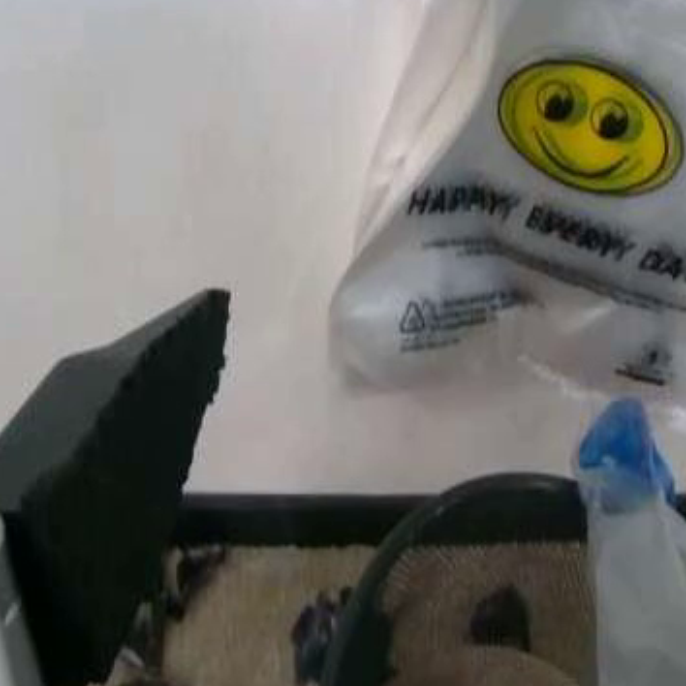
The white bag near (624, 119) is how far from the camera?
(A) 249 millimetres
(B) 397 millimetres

B

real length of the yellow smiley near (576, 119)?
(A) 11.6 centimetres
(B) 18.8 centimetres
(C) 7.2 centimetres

A

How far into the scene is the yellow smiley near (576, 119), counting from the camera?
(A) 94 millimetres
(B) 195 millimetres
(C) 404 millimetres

C

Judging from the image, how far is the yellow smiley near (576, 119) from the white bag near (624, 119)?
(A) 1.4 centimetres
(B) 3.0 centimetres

B

